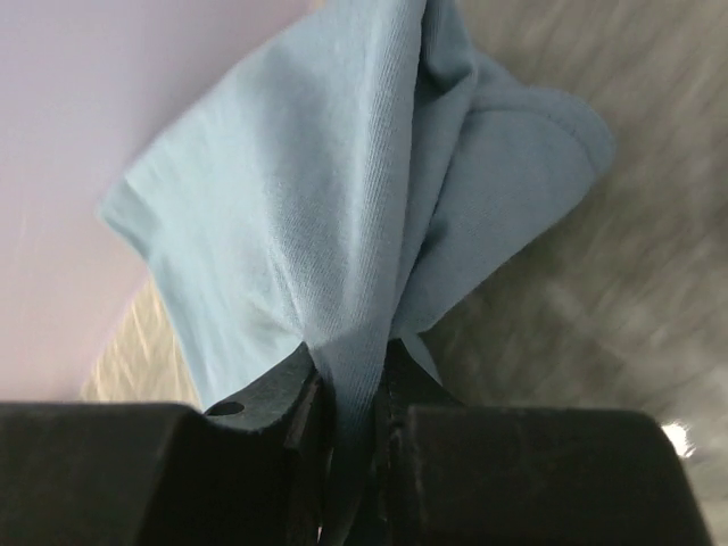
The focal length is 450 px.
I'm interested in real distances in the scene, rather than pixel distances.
Q1. So how far is the spot at pixel (691, 112) from the spot at pixel (675, 112)?
A1. 0.4 centimetres.

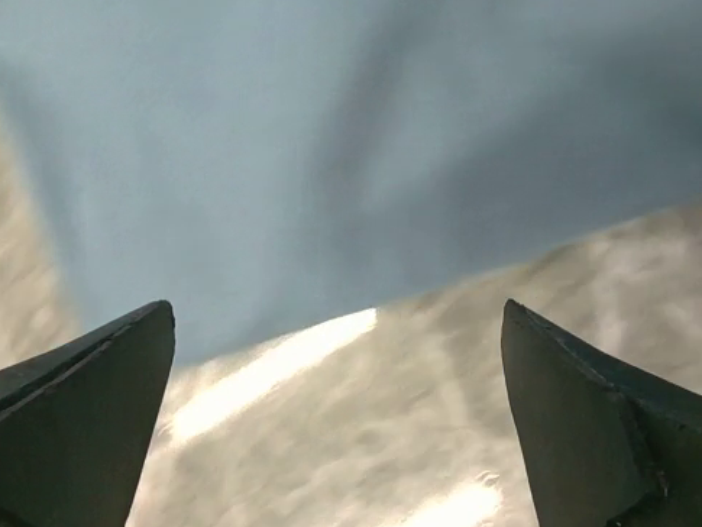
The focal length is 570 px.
Q2. So how far is the spot at pixel (369, 52) from the spot at pixel (443, 429)?
a. 4.1 centimetres
b. 7.9 centimetres
c. 15.3 centimetres
A2. c

